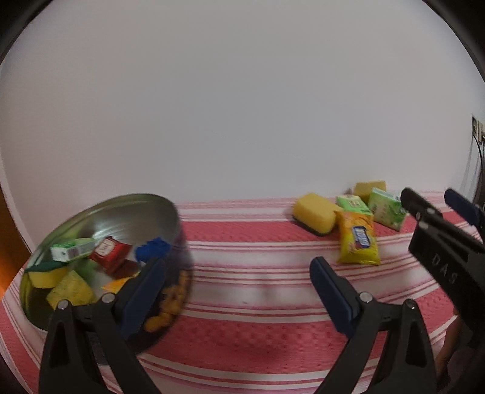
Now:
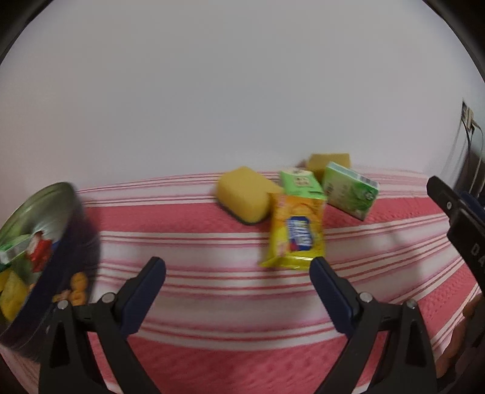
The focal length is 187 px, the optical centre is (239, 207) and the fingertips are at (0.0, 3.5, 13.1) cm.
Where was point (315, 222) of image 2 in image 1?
[370, 230]
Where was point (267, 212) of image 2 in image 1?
[334, 225]
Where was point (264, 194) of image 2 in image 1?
[332, 212]
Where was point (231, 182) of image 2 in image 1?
[304, 204]
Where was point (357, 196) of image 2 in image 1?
[395, 212]
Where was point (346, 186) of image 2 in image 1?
[386, 205]
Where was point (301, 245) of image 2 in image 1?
[363, 245]
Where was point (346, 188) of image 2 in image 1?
[386, 207]
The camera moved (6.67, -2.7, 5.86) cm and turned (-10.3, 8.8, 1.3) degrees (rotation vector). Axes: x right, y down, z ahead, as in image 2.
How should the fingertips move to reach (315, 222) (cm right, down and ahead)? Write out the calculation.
Match in image 1: (370, 230)
Lens distortion: too large to triangulate
Estimated depth ~ 17.0 cm
Right of the camera ~ 7.4 cm
Down from the camera ~ 1.5 cm
Offset = (right, down, depth) - fingertips = (7.4, 1.5, 17.0) - (0.0, 3.5, 13.1) = (7.4, -2.0, 3.9) cm
Between the fingers? no
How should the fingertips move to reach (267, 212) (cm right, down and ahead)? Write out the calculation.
Match in image 1: (334, 225)
Lens distortion: too large to triangulate
Estimated depth ~ 20.1 cm
Right of the camera = (x - centre x) * depth / focal length = (267 - 239) * 20.1 / 187 = 3.0 cm
Down from the camera = (y - centre y) * depth / focal length = (212 - 207) * 20.1 / 187 = 0.5 cm
Offset = (right, down, depth) - fingertips = (3.0, 0.5, 20.1) - (0.0, 3.5, 13.1) = (3.0, -3.0, 7.0) cm
Between the fingers? no
